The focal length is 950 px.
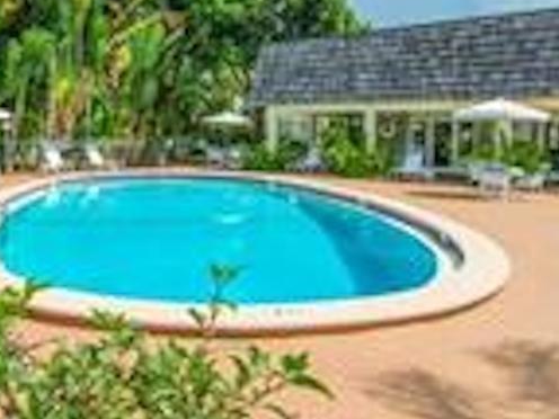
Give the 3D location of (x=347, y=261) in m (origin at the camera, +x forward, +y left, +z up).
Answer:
(17.47, -1.23, -0.94)

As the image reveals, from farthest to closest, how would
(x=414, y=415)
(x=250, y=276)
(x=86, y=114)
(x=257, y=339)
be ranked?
(x=86, y=114)
(x=250, y=276)
(x=257, y=339)
(x=414, y=415)

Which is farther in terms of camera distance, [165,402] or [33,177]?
[33,177]

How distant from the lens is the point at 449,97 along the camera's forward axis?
101ft

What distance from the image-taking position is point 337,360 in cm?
854

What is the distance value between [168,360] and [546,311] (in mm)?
8755

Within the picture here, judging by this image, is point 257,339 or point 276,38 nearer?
point 257,339

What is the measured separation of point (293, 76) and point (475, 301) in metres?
26.5

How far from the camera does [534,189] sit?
25999mm

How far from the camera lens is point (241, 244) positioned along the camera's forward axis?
18467 mm

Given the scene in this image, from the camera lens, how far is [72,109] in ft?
108

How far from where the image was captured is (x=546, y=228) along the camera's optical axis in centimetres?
1804

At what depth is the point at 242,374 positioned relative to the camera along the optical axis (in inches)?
105

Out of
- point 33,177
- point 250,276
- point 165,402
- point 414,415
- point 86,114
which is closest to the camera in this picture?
point 165,402

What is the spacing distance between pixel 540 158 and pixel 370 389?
19.6 m

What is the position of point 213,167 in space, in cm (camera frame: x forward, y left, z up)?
(3560, 248, 159)

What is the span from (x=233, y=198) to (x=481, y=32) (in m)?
11.1

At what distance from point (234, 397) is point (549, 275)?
1105 centimetres

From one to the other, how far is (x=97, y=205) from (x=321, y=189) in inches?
231

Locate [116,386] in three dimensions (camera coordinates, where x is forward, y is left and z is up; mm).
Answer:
(2765, 475, -516)

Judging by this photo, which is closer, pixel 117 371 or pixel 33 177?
pixel 117 371

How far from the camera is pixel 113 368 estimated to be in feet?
9.10

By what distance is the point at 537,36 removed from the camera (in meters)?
29.5
